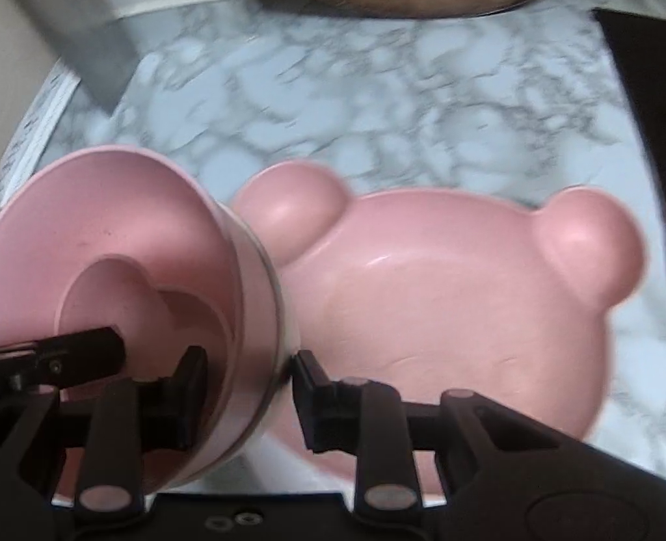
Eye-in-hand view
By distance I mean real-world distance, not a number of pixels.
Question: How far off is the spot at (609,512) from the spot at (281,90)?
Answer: It comes to 40.1 cm.

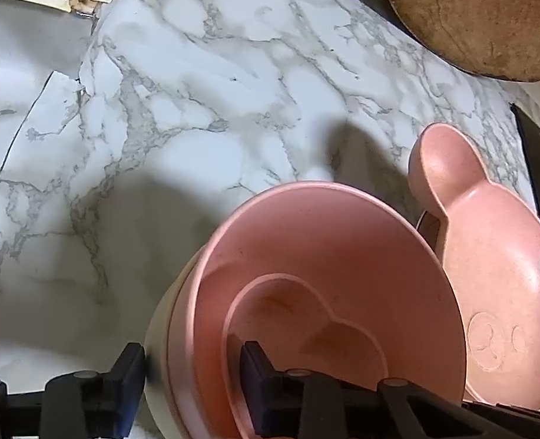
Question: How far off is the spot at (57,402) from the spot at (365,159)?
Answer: It comes to 28.2 cm.

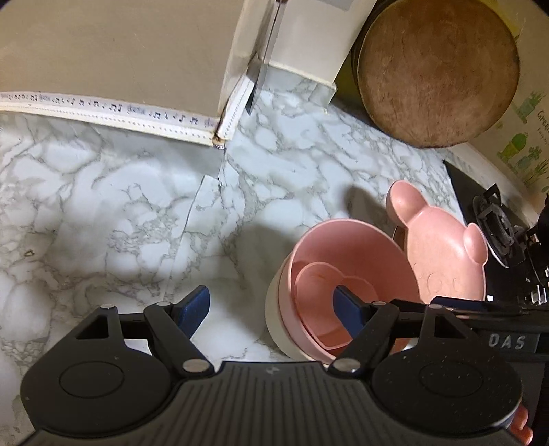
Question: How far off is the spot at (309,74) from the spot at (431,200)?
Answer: It comes to 32.7 cm.

